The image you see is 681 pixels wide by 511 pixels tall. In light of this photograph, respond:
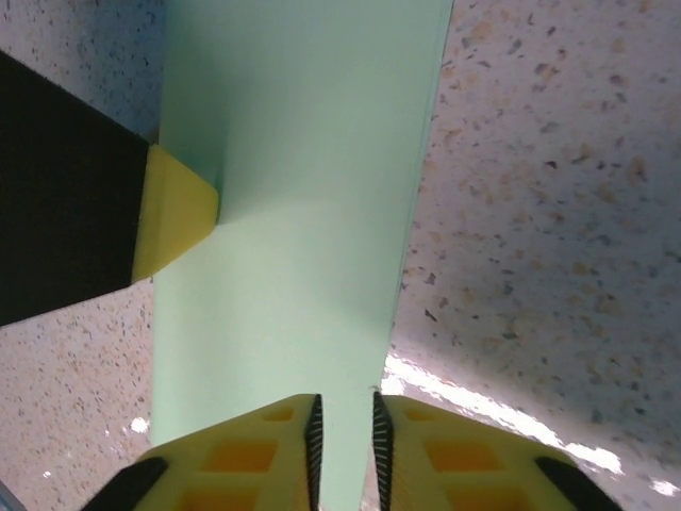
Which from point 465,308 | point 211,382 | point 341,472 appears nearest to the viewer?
point 465,308

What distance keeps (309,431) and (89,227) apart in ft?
0.225

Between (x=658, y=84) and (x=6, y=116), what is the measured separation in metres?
0.130

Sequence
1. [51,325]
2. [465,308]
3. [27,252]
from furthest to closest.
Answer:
[51,325], [465,308], [27,252]

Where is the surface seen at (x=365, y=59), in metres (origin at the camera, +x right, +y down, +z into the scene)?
(0.006, -0.055, 0.114)

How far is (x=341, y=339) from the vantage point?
0.130 m

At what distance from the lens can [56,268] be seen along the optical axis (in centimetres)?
9.3

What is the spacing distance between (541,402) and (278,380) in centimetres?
8.4

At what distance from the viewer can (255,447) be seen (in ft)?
0.226

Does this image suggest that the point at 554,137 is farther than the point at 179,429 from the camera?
No

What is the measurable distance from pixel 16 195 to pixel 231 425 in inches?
2.53

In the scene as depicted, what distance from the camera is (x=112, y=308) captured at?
190 millimetres

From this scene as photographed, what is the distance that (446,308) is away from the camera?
0.368 ft

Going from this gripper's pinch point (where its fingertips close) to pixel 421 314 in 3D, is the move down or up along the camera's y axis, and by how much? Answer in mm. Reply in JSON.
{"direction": "up", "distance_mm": 19}

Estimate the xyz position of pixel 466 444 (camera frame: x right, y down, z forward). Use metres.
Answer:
(0.021, 0.030, 0.068)

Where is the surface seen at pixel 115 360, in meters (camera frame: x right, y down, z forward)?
(-0.107, 0.047, 0.195)

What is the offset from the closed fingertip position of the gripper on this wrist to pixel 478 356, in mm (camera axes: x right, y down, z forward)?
(35, -9, 17)

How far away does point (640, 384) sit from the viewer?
0.092 m

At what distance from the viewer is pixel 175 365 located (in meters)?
0.173

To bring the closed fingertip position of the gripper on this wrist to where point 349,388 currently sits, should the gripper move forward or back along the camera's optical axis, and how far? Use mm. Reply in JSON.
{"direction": "forward", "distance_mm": 38}

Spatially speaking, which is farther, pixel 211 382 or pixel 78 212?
pixel 211 382

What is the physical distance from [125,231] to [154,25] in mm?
96

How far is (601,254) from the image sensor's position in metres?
0.093

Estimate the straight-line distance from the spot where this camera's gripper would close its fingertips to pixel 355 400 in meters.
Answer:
0.039

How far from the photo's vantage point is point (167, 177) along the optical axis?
106 millimetres

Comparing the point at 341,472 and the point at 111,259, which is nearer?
the point at 111,259

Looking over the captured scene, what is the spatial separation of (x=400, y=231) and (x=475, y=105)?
0.037m
